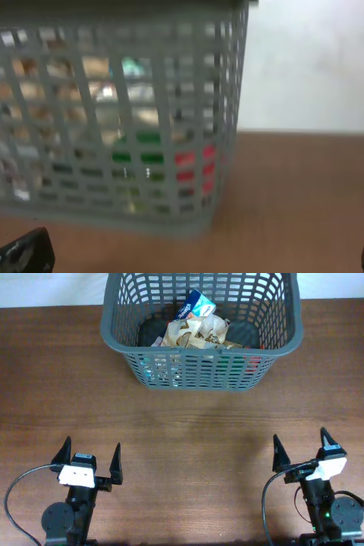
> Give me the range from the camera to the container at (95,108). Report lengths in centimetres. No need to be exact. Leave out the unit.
28
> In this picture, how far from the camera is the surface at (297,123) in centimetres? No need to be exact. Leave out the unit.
60
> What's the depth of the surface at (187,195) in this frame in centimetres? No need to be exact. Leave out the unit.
32
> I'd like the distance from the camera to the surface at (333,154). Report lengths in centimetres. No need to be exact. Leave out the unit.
50
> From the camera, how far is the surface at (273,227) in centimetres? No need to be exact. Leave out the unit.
36
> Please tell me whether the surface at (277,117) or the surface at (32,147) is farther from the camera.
surface at (277,117)
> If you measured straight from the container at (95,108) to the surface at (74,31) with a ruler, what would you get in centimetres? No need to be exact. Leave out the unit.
7
